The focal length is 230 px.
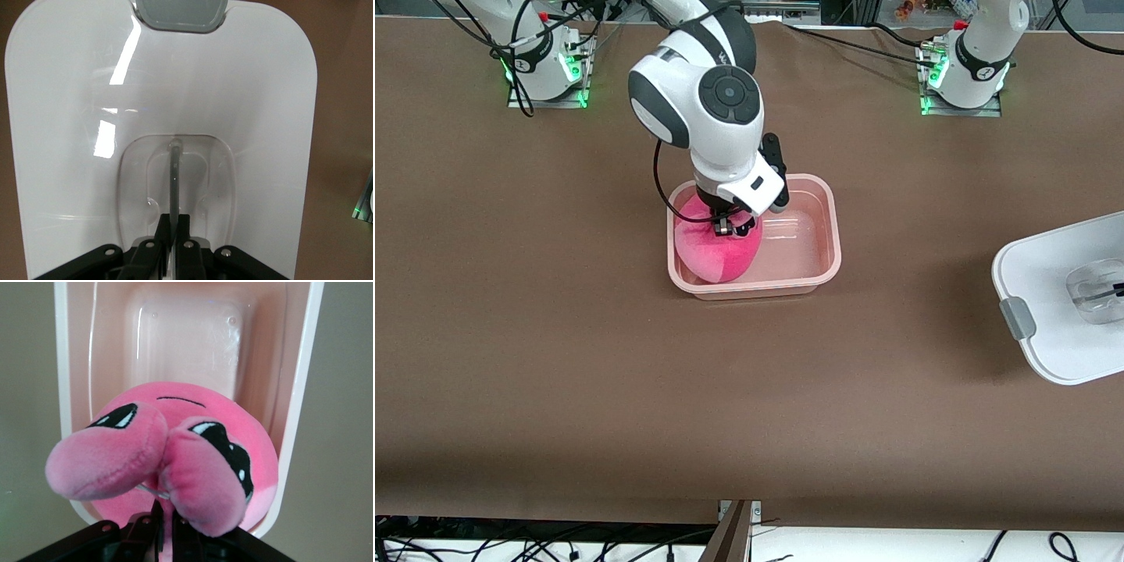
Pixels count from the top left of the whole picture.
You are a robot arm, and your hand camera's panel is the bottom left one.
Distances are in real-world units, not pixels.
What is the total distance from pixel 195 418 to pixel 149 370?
251 millimetres

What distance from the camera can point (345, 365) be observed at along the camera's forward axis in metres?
0.333

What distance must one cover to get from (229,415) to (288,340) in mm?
141

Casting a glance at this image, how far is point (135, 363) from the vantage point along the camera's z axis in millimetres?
345

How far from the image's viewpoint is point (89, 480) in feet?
0.298

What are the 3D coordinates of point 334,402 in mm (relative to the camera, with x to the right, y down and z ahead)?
(227, -32, 346)

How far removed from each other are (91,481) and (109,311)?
0.265 m

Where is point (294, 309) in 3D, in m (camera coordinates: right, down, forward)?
(0.109, -0.117, 0.229)

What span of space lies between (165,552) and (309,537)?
38.9 centimetres

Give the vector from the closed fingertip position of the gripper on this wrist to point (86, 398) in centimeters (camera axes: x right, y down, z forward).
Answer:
(-10.6, -8.8, 9.6)

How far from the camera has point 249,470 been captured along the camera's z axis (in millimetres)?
112

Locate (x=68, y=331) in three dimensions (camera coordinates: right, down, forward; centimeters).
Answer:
(-11.6, -8.9, 21.7)

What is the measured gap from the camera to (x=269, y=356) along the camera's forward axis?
0.284 meters

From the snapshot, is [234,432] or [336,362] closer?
[234,432]

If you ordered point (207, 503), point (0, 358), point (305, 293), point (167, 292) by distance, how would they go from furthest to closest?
1. point (0, 358)
2. point (167, 292)
3. point (305, 293)
4. point (207, 503)

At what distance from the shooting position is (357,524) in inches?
15.63

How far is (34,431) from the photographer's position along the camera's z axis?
0.386 m

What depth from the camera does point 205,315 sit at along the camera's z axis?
32.5cm

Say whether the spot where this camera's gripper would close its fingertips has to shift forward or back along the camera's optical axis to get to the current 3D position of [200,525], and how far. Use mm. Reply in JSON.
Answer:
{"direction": "back", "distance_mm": 67}

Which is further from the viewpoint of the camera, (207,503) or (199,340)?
(199,340)

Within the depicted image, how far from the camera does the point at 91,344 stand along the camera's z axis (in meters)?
0.259

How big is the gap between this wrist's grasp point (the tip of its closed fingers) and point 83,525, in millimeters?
352

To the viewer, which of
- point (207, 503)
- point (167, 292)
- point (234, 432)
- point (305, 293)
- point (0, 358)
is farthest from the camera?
point (0, 358)

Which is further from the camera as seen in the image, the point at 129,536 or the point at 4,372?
the point at 4,372

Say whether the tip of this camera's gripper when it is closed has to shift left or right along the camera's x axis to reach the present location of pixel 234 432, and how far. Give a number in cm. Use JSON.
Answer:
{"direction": "right", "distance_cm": 4.2}

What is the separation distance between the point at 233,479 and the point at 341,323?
34.0cm

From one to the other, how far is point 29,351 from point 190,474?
0.381 metres
